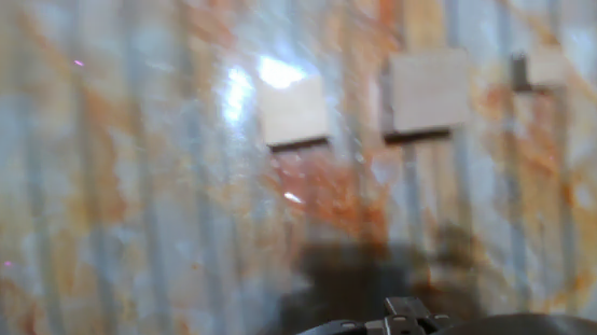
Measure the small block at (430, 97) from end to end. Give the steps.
Actual span: about 5.6 cm
Edge pixels: (428, 52), (432, 129)
Span in the image = sqrt((432 - 428)^2 + (129 - 52)^2) = 77 px
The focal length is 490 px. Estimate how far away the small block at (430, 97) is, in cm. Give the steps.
Depth = focal length * actual span / span in the image = 490 * 5.6 / 77 = 35.6 cm
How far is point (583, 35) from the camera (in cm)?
42.7
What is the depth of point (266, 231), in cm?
42.2
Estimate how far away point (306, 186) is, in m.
0.422
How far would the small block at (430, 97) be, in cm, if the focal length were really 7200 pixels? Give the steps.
Depth = focal length * actual span / span in the image = 7200 * 5.6 / 77 = 523.6 cm
